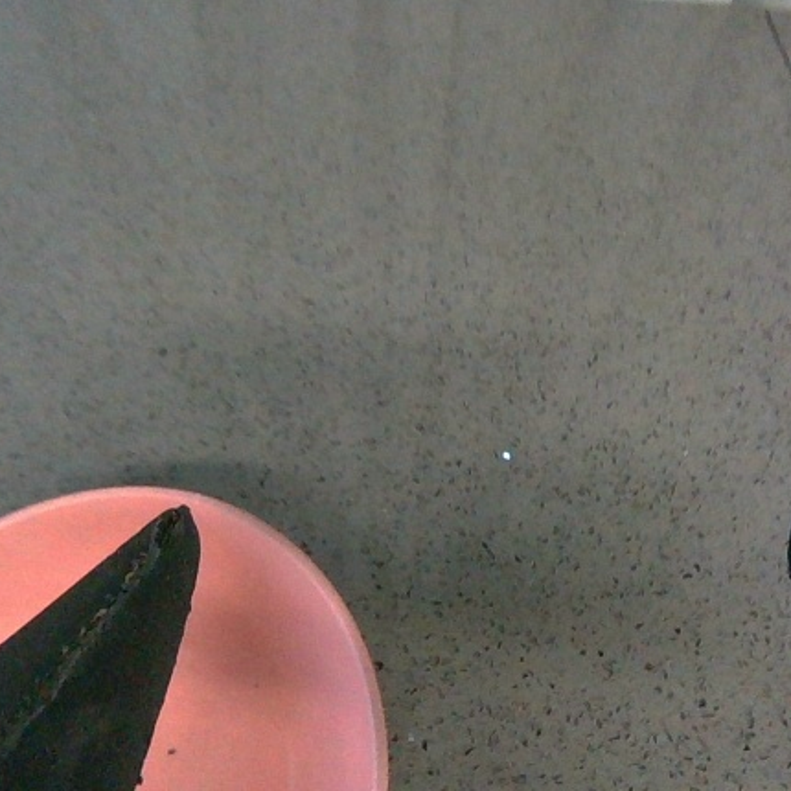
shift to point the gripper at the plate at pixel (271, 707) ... Left by 5 cm and down by 13 cm.
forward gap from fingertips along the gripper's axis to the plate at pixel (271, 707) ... 6 cm.
